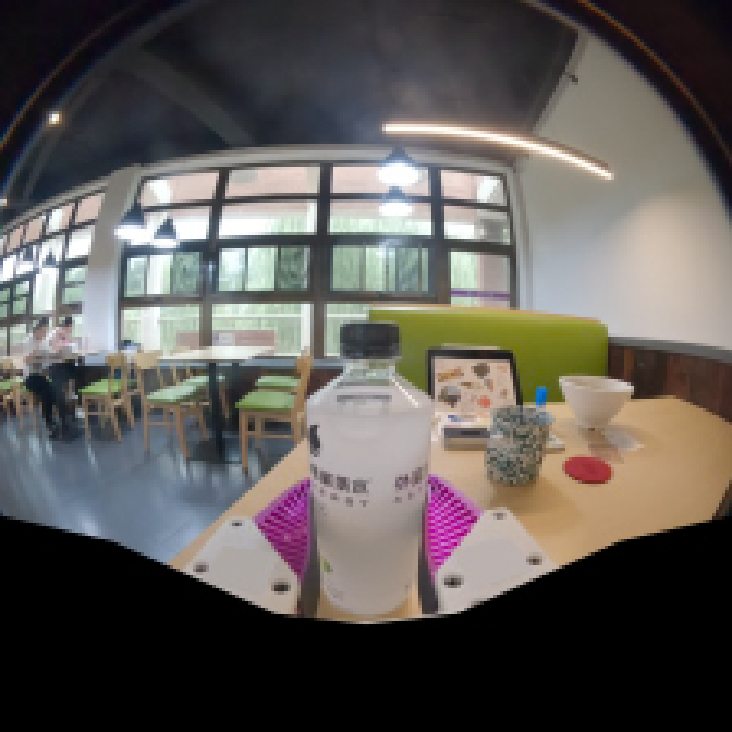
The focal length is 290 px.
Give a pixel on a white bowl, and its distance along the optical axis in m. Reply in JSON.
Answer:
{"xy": [596, 403], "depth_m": 0.421}

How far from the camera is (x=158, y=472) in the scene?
143.3cm

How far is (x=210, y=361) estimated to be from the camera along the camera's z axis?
1.762 meters

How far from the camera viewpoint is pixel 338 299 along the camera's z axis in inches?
122.12

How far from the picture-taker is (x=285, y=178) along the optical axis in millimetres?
2797

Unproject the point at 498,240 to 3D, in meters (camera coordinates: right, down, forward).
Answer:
(1.582, -1.506, 2.967)

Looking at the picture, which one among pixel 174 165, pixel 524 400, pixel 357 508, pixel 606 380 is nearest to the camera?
pixel 357 508

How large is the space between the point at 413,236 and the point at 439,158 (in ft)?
3.708

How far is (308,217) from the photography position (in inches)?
116.10

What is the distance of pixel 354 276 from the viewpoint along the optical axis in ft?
10.120

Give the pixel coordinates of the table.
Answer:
(655, 485)

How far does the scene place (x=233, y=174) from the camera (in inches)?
103.91

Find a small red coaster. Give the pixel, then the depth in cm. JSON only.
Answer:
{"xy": [589, 472], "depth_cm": 30.0}

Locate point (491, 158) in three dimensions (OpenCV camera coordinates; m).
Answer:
(1.519, -2.523, 2.540)

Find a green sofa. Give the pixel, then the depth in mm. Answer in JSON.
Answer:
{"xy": [524, 338], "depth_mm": 1190}

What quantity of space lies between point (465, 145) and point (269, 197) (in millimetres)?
2407

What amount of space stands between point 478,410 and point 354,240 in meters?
2.830

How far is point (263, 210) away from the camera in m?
2.844

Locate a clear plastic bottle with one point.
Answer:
(370,491)

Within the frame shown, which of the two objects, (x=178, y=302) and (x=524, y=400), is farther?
(x=178, y=302)

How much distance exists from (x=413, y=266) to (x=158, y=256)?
10.223 feet

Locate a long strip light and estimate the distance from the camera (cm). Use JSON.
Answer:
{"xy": [501, 138], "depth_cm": 86.5}

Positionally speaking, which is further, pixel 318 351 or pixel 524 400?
pixel 318 351
